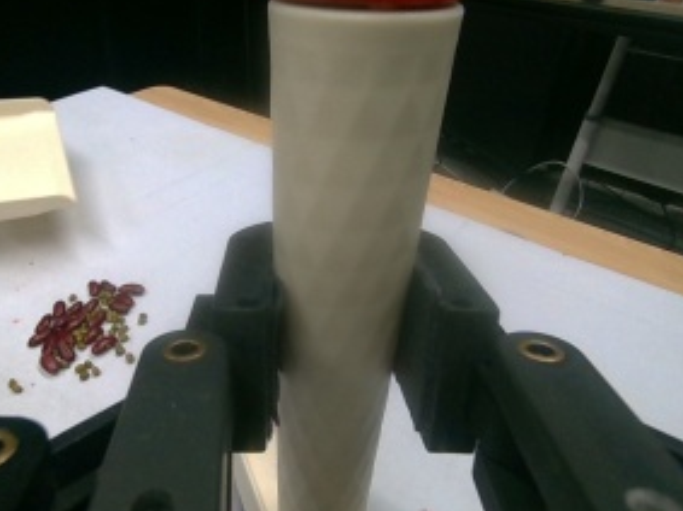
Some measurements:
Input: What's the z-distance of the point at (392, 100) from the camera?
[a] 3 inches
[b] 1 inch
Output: a
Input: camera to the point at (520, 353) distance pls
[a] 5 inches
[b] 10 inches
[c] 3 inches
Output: c
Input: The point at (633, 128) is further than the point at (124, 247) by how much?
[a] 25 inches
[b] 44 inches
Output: b
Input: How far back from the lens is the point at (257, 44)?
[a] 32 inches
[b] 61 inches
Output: b
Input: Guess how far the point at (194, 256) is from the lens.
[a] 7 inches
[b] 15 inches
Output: b
